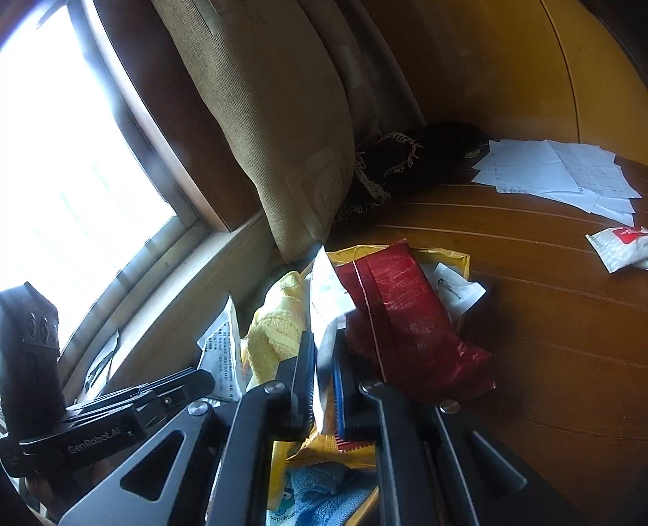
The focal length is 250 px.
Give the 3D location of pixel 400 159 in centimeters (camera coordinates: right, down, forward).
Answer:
(14.0, -20.5, 40.4)

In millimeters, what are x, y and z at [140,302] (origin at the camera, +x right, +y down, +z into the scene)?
(-316, 51, 347)

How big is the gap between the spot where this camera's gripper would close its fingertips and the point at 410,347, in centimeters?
4.5

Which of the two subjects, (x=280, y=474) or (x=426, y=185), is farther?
(x=426, y=185)

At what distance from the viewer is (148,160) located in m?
0.325

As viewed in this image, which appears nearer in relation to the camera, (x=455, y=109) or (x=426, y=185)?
(x=426, y=185)

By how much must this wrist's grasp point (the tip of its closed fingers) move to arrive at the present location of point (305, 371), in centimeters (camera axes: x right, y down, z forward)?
(-0.8, 0.2, -3.8)

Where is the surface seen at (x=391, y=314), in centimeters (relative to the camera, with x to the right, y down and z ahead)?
(4.1, 2.5, 14.5)

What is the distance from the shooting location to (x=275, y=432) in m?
0.068

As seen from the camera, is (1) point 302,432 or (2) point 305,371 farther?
(2) point 305,371

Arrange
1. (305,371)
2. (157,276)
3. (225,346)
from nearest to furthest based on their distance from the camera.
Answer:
(305,371) < (225,346) < (157,276)

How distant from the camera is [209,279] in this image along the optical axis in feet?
1.064

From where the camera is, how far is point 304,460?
109 mm

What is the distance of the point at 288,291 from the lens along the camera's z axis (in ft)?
0.726

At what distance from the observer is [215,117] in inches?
10.22

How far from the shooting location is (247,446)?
0.051m

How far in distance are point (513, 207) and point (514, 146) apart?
0.781 ft

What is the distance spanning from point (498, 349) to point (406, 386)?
4.70 inches

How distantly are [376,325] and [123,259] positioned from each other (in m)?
0.440

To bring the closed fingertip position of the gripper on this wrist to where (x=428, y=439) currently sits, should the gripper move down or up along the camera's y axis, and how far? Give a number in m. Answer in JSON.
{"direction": "down", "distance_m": 0.017}

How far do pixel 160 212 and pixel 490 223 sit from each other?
52.3 centimetres

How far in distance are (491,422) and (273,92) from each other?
399mm

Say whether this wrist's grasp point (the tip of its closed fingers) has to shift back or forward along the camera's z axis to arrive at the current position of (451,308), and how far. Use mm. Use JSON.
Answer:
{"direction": "forward", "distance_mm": 28}

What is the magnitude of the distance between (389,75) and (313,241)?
0.463 metres

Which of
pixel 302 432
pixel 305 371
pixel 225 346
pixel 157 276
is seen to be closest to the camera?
pixel 302 432

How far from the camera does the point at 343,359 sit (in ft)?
0.318

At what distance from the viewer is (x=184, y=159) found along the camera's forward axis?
283mm
